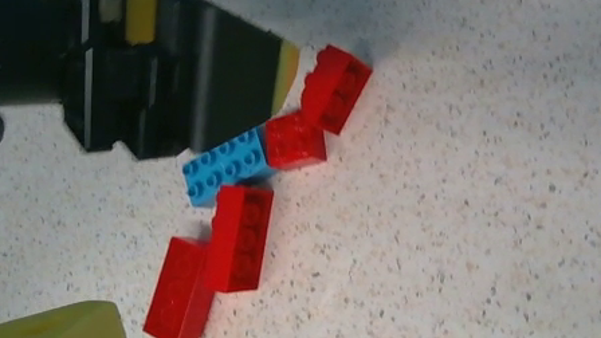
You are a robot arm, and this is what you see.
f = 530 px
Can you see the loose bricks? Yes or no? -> Yes
